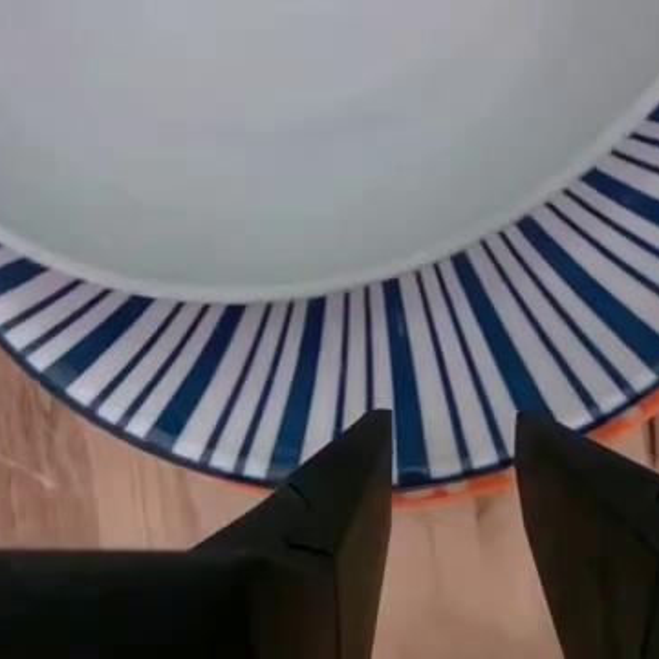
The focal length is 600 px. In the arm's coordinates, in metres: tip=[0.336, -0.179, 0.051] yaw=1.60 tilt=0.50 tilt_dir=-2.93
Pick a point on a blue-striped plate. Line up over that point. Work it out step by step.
Blue-striped plate: pixel (410, 374)
Where the gripper would land: (453, 436)
Gap right in the picture: about -0.009 m
Gap up in the picture: about 0.013 m
Picture right, in the arm's axes = (cos(yaw), sin(yaw)) = (cos(1.60), sin(1.60)) = (-0.029, 1.000)
Picture up, in the arm's axes = (-sin(yaw), cos(yaw)) = (-1.000, -0.029)
Move = gap right * picture right + gap up * picture up = -0.009 * (-0.029, 1.000) + 0.013 * (-1.000, -0.029) = (-0.013, -0.009) m
Target = tip + move = (0.336, -0.179) + (-0.013, -0.009) = (0.323, -0.188) m
Length of the move = sqrt((-0.013)^2 + (-0.009)^2) = 0.016 m
Lined up already (within 0.02 m)? 0.016 < 0.02, so yes
